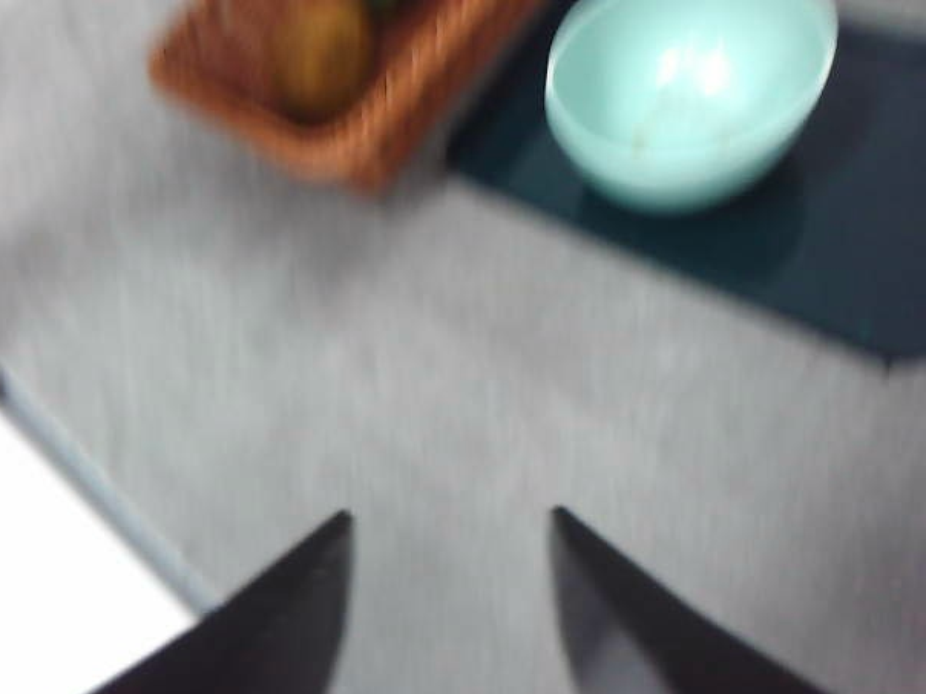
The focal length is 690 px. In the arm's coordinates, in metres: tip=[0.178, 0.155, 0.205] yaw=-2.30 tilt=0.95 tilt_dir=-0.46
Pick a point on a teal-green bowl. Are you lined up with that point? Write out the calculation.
Teal-green bowl: pixel (675, 100)
Going straight down, the gripper lands at: (610, 662)
Error right in the picture ≈ 0.068 m
Error up in the picture ≈ 0.270 m
Picture right, in the arm's axes = (cos(yaw), sin(yaw)) = (cos(-2.30), sin(-2.30)) = (-0.666, -0.746)
Picture up, in the arm's axes = (-sin(yaw), cos(yaw)) = (0.746, -0.666)
Move = error right × picture right + error up × picture up = 0.068 × (-0.666, -0.746) + 0.270 × (0.746, -0.666) = (0.156, -0.231) m
Goal = tip + move = (0.178, 0.155) + (0.156, -0.231) = (0.334, -0.076) m
Distance to move = √(0.156² + (-0.231)²) = 0.279 m
Lined up (within 0.02 m)? 0.279 ≥ 0.02, so no
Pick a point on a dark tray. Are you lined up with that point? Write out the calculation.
Dark tray: pixel (822, 245)
Going straight down, the gripper lands at: (610, 662)
Error right in the picture ≈ 0.116 m
Error up in the picture ≈ 0.169 m
Picture right, in the arm's axes = (cos(yaw), sin(yaw)) = (cos(-2.30), sin(-2.30)) = (-0.666, -0.746)
Picture up, in the arm's axes = (-sin(yaw), cos(yaw)) = (0.746, -0.666)
Move = error right × picture right + error up × picture up = 0.116 × (-0.666, -0.746) + 0.169 × (0.746, -0.666) = (0.049, -0.199) m
Goal = tip + move = (0.178, 0.155) + (0.049, -0.199) = (0.227, -0.044) m
Distance to move = √(0.049² + (-0.199)²) = 0.205 m
Lined up (within 0.02 m)? 0.205 ≥ 0.02, so no
